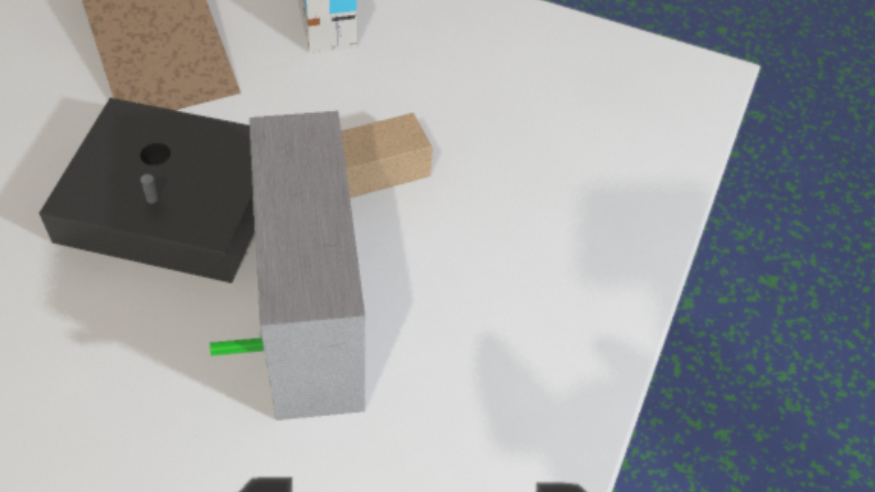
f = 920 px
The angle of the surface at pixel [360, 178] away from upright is 0°.
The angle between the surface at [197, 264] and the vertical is 0°.
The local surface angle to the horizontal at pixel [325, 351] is 90°.
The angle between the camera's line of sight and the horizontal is 52°.
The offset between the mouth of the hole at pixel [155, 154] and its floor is 0.009m.
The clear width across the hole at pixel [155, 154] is 0.016m.
